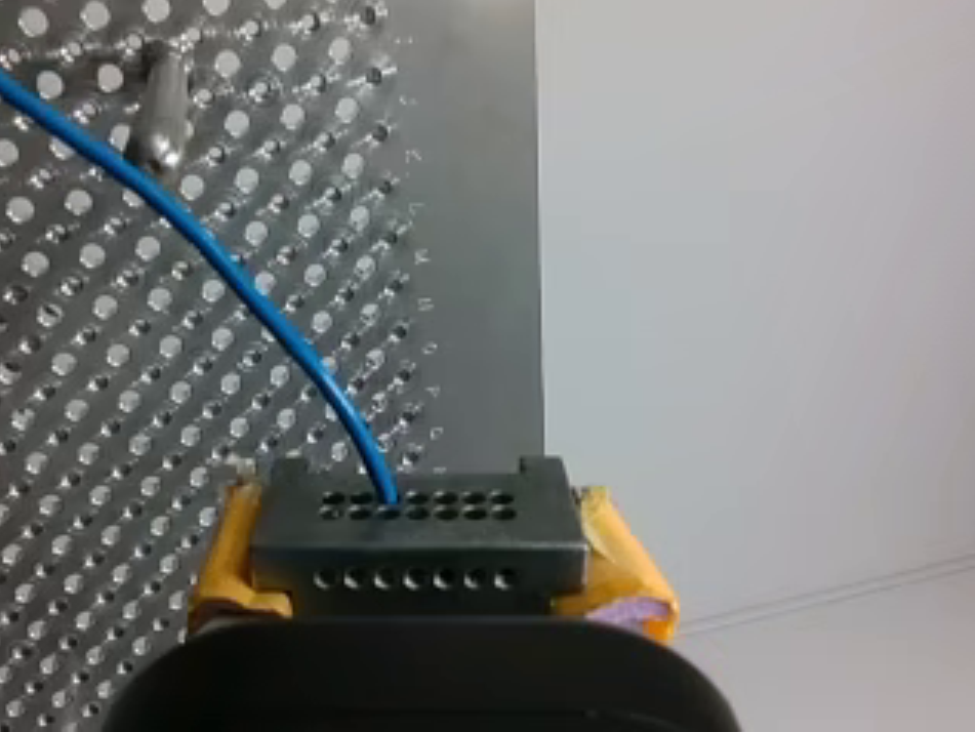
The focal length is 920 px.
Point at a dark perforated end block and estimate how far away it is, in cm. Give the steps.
Location: (475, 549)
Edge pixels: (253, 536), (582, 536)
Size in pixels = 582 - 253 = 329 px
True size ≈ 4.0 cm
Depth = focal length * true size / size in pixels = 920 * 4.0 / 329 = 11.2 cm
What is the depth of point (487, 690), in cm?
7.8
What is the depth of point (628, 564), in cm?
11.7
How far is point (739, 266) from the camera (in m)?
1.173
